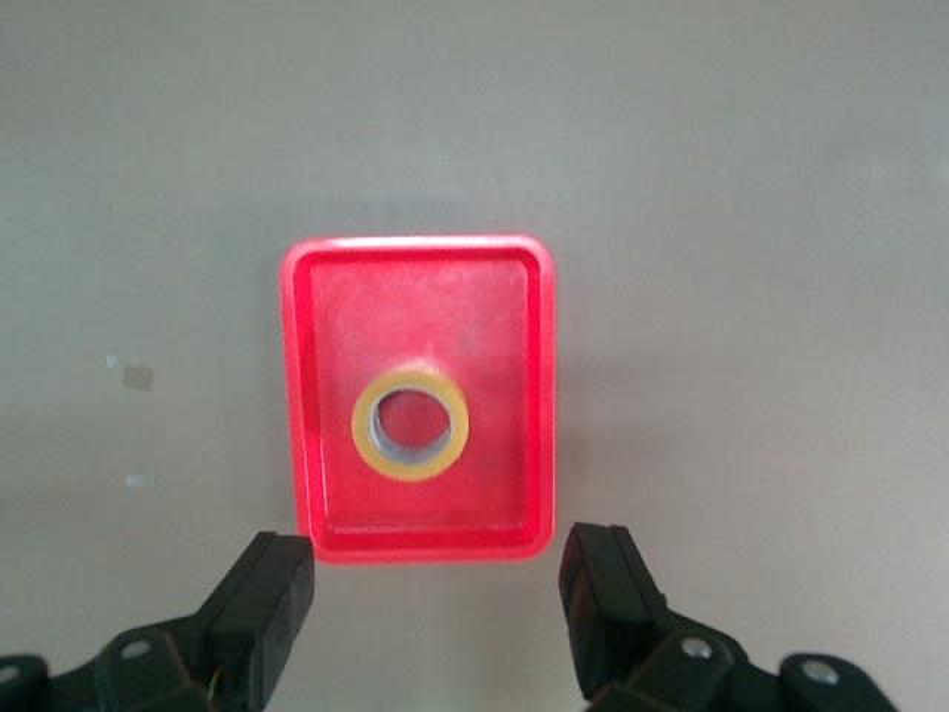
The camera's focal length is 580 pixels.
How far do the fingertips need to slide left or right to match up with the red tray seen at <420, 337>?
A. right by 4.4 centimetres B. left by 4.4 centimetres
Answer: B. left by 4.4 centimetres
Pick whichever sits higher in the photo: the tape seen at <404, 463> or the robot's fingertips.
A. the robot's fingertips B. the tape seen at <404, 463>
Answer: B. the tape seen at <404, 463>
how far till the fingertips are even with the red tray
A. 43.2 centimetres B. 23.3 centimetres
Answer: A. 43.2 centimetres
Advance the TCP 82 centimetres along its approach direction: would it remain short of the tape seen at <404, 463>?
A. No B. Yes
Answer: A. No
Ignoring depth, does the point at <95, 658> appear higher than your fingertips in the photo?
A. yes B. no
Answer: B. no
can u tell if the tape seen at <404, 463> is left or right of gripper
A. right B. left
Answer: B. left
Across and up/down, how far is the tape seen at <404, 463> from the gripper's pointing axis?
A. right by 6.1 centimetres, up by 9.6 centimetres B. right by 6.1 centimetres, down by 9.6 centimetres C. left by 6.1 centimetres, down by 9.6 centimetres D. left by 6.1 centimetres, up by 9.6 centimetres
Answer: C. left by 6.1 centimetres, down by 9.6 centimetres
